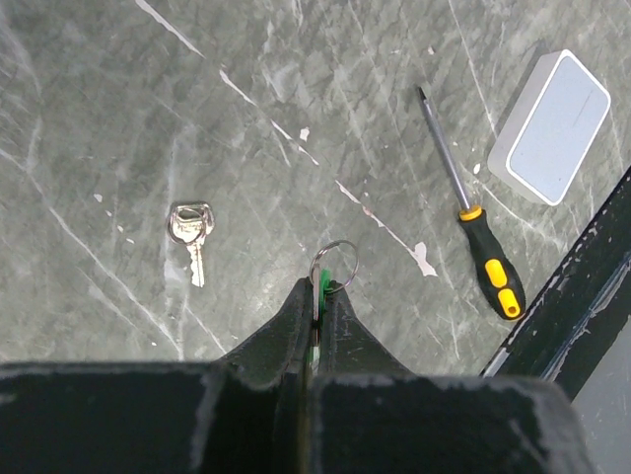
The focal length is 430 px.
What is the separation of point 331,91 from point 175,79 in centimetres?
9.7

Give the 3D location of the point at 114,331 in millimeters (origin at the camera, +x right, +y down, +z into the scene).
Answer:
(-122, 57, 265)

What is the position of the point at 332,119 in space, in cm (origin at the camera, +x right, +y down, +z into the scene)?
(1.2, -7.8, 28.4)

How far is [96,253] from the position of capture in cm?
25.5

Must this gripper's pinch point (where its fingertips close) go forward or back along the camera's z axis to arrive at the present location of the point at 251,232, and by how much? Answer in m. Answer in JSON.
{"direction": "forward", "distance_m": 0.132}

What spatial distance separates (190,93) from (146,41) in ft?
0.113

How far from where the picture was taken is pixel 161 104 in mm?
251

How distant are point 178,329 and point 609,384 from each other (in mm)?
434

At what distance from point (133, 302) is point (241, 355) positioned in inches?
8.12

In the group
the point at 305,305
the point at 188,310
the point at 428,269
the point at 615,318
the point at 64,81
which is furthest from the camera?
the point at 615,318

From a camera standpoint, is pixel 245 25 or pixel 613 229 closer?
pixel 245 25

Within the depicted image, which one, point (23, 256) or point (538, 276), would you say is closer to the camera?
point (23, 256)

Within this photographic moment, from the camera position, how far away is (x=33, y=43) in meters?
0.228

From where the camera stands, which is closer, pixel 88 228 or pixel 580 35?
pixel 88 228

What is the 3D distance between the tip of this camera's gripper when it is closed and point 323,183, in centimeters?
15.1

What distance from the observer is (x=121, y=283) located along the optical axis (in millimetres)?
262

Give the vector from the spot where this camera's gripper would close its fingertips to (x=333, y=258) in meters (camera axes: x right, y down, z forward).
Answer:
(0.010, -0.003, 0.153)

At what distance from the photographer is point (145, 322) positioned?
0.886ft

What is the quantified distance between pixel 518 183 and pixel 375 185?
0.116 metres

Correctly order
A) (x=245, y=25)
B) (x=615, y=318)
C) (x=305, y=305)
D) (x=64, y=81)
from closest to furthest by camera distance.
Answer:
(x=305, y=305) < (x=64, y=81) < (x=245, y=25) < (x=615, y=318)

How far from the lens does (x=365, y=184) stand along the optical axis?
11.80 inches

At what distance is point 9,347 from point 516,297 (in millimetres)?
341

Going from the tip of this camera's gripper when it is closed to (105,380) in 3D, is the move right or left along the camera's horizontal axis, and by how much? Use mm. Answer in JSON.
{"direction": "left", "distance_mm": 20}

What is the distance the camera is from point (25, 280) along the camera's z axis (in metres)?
0.246

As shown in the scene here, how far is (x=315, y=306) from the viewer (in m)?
0.114

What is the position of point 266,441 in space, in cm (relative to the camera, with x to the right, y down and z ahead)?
(-0.6, 2.5, 5.2)

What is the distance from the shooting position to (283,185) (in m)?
0.282
